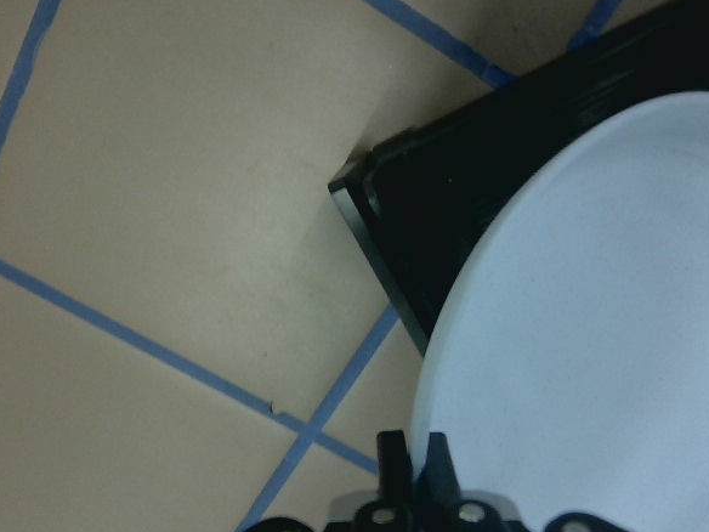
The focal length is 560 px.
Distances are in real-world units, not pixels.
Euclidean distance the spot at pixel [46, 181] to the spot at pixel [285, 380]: 6.8 inches
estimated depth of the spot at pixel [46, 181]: 12.2 inches
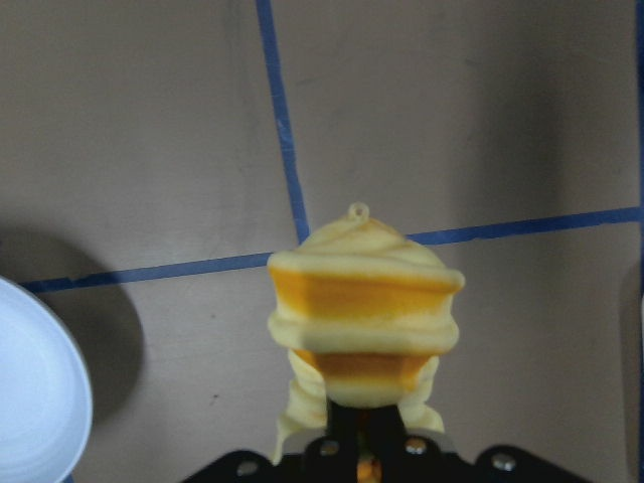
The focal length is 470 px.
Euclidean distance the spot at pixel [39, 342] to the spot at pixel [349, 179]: 11.3 inches
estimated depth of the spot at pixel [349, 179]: 13.1 inches
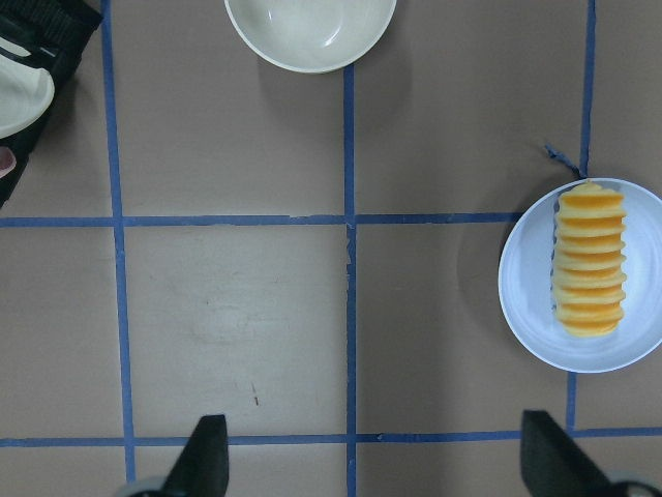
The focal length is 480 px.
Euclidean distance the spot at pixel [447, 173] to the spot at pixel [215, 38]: 10.6 inches
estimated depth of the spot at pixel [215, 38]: 18.7 inches
